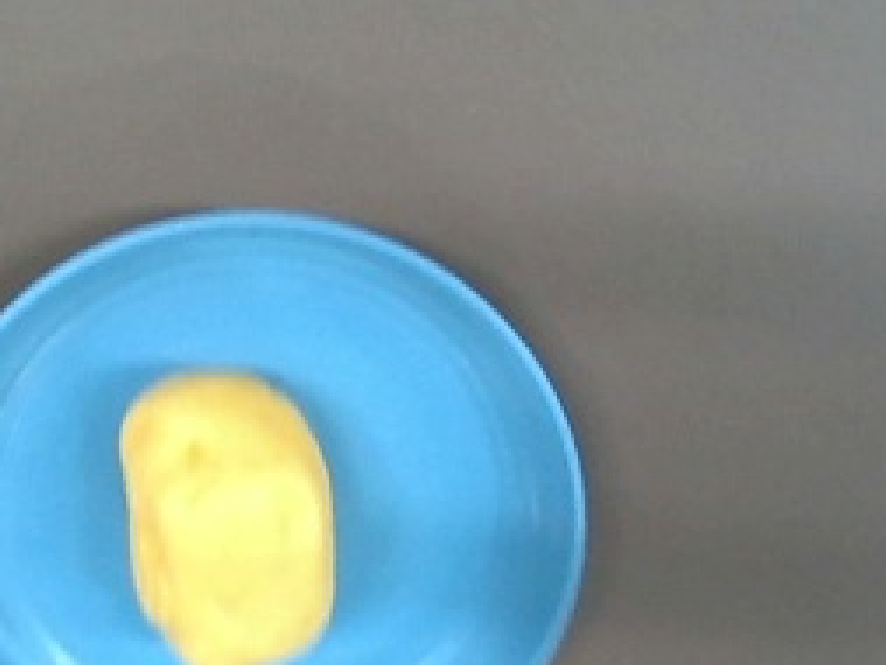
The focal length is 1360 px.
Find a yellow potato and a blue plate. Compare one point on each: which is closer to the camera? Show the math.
Yellow potato: pixel (225, 474), depth ≈ 36.9 cm
Blue plate: pixel (460, 505), depth ≈ 41.4 cm
Depths: 36.9 < 41.4
Closer: yellow potato
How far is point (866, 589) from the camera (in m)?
0.44
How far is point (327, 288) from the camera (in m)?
0.39
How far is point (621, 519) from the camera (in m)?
0.42
